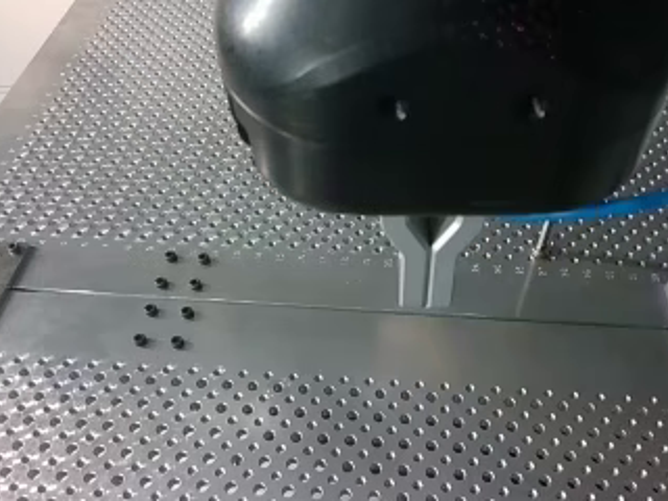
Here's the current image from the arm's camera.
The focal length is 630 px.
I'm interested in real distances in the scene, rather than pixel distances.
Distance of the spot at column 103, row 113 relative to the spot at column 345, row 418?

It comes to 46.6 centimeters.

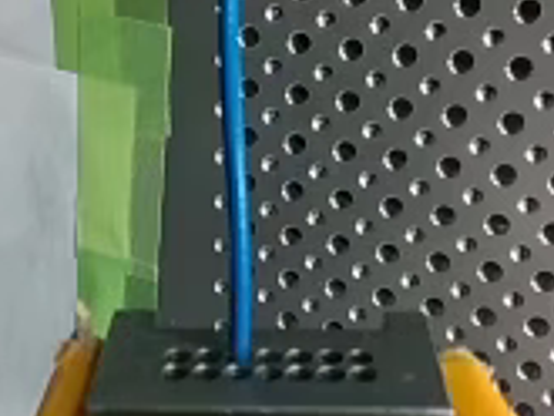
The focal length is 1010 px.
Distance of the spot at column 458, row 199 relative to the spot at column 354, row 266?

It comes to 5.3 centimeters.

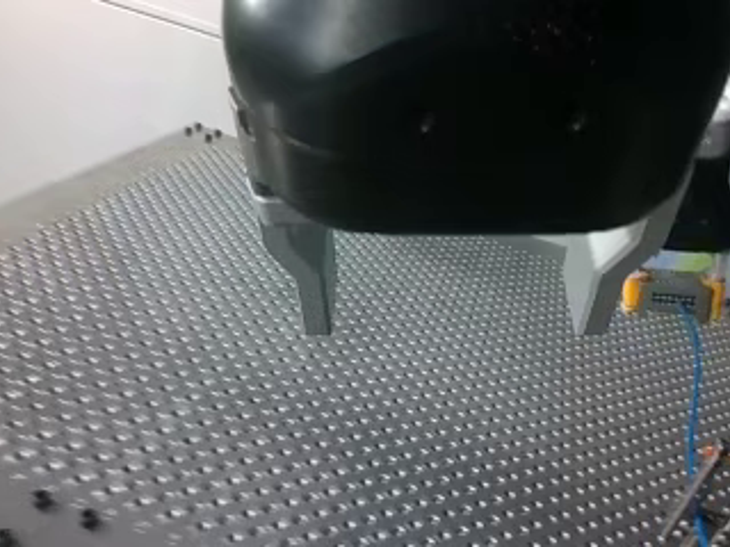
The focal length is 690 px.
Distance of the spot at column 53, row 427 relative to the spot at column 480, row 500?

It comes to 28.9 centimeters.

